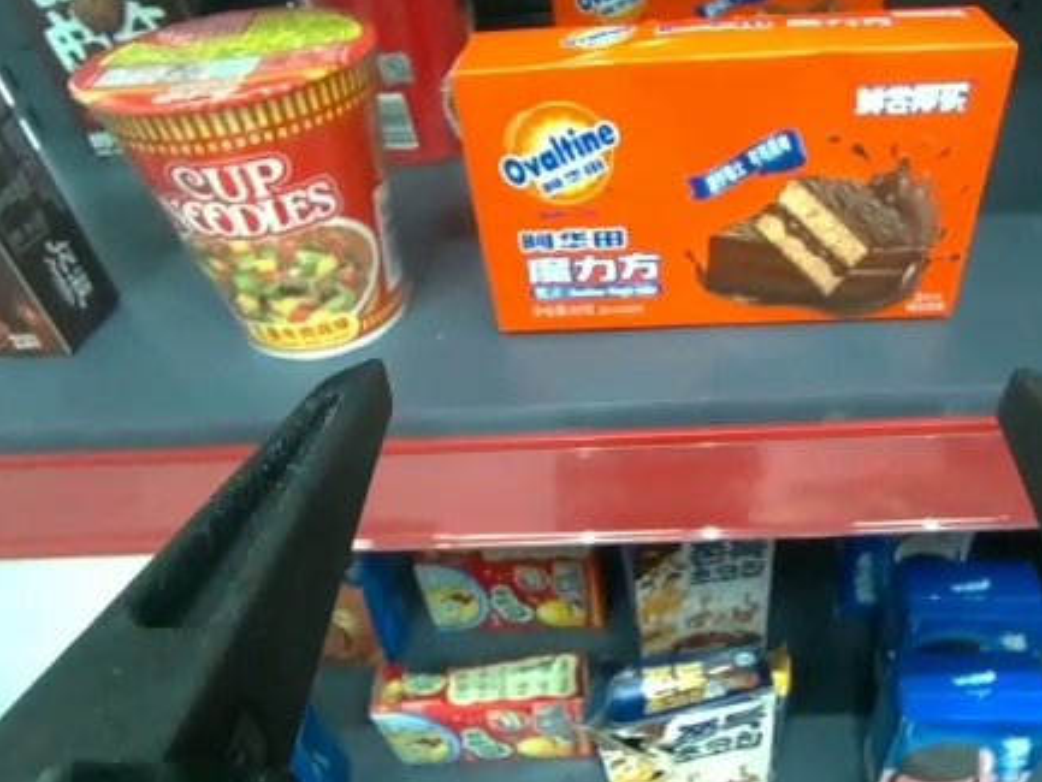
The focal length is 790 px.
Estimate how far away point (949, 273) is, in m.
0.287
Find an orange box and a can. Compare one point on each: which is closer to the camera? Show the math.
Orange box: pixel (725, 164), depth: about 25.9 cm
Can: pixel (229, 99), depth: about 22.8 cm
Compare the depths: 22.8 < 25.9
Closer: can
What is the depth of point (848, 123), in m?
0.250
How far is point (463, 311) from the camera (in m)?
0.319
